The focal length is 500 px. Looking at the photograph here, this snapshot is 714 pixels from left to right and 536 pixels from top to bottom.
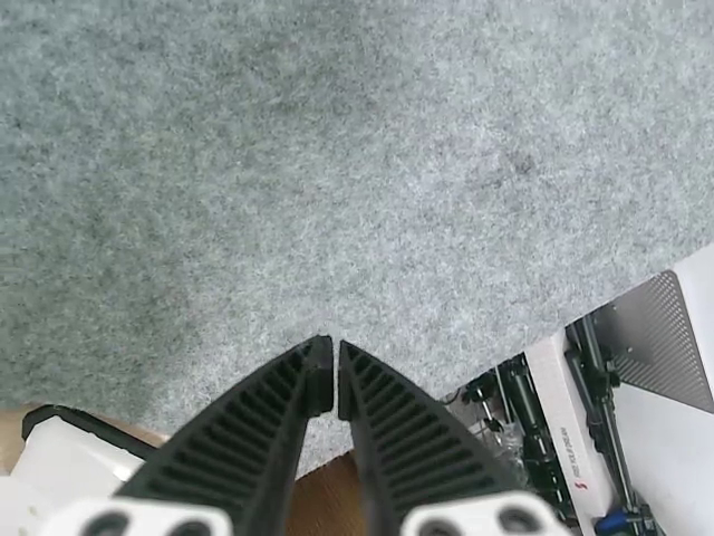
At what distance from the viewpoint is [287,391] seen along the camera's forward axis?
0.113m

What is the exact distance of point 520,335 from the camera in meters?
0.297

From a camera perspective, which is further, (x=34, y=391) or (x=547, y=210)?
(x=547, y=210)

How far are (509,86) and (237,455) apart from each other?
0.808ft

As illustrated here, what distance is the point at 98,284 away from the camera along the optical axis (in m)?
0.215

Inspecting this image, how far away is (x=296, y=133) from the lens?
23.6 cm

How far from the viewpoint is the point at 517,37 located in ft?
0.886

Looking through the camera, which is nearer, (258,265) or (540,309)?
(258,265)

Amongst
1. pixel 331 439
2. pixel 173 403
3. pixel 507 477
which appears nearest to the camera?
pixel 507 477

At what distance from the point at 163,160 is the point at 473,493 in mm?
190

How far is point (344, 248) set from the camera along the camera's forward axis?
0.825ft

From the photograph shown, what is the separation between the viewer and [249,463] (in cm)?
8.8

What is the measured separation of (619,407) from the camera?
110.2 cm

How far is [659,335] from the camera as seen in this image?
925mm

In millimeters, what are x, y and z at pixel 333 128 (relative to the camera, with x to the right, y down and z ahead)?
(-17, -67, 242)

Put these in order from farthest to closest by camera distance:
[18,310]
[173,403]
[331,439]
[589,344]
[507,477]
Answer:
[589,344] → [331,439] → [173,403] → [18,310] → [507,477]

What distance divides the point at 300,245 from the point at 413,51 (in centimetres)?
11.1

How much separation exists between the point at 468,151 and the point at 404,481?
214 mm

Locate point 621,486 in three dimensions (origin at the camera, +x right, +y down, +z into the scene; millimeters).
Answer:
(543, 465, 1079)

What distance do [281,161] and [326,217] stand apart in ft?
0.111

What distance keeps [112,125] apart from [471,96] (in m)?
0.173

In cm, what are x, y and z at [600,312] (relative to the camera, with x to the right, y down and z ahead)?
(47.5, 8.9, 103.1)

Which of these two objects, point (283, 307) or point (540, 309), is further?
point (540, 309)
